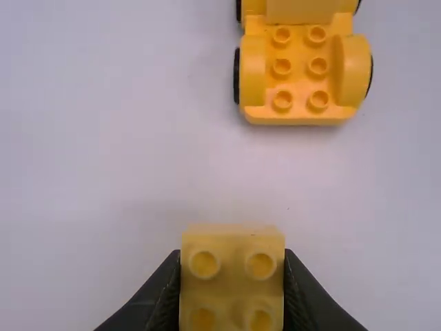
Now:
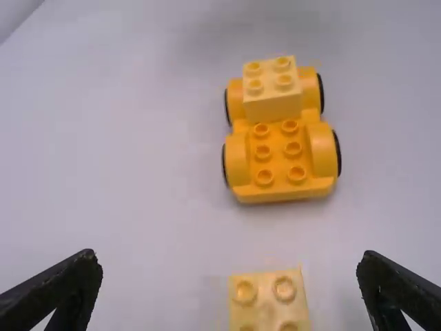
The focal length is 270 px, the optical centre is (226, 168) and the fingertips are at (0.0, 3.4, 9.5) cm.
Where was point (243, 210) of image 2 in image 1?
[248, 130]
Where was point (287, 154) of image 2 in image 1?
[311, 72]
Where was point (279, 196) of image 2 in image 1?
[293, 122]
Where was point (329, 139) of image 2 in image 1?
[365, 64]
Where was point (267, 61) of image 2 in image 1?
out of view
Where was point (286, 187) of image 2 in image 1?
[304, 114]
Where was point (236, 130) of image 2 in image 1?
[250, 31]
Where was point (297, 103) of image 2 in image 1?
[333, 5]
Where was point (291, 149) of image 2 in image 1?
[316, 66]
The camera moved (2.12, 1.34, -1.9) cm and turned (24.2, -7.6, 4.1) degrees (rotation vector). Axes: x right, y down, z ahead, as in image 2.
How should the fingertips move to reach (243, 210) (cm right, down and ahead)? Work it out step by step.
Match in image 1: (248, 130)
Lens distortion: small
With the camera's turn undone = (248, 130) rotated by (-24.2, 7.6, -4.1) degrees = (288, 244)
Shift in x = 288 - 243 = 45 px
Pixels from centre = 288 - 226 = 62 px
Depth = (focal length × move right - pixels from centre × move ahead) / shift = (270 × 2.12 - 62 × (-1.9)) / 45 = (572.4 - (-117.8)) / 45 = 690.2 / 45 = 15.3 cm
Right of the camera = (x - centre x) × depth / focal length = (243 - 226) × 15.3 / 270 = 1.0 cm
Down from the camera = (y - centre y) × depth / focal length = (210 - 168) × 15.3 / 270 = 2.4 cm
From the fingertips = (right, down, depth) - fingertips = (1.0, 2.4, 15.3) - (0.0, 3.4, 9.5) = (1.0, -1.0, 5.8) cm
Would closing now pinch that exact spot? no
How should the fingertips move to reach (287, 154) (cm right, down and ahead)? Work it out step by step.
Match in image 1: (311, 72)
Lens distortion: small
With the camera's turn undone = (311, 72) rotated by (-24.2, 7.6, -4.1) degrees = (343, 181)
Shift in x = 343 - 287 = 56 px
Pixels from centre = 343 - 226 = 117 px
Depth = (focal length × move right - pixels from centre × move ahead) / shift = (270 × 2.12 - 117 × (-1.9)) / 56 = (572.4 - (-222.3)) / 56 = 794.7 / 56 = 14.2 cm
Right of the camera = (x - centre x) × depth / focal length = (287 - 226) × 14.2 / 270 = 3.2 cm
Down from the camera = (y - centre y) × depth / focal length = (154 - 168) × 14.2 / 270 = -0.7 cm
From the fingertips = (right, down, depth) - fingertips = (3.2, -0.7, 14.2) - (0.0, 3.4, 9.5) = (3.2, -4.1, 4.7) cm
Would closing now pinch that exact spot? no
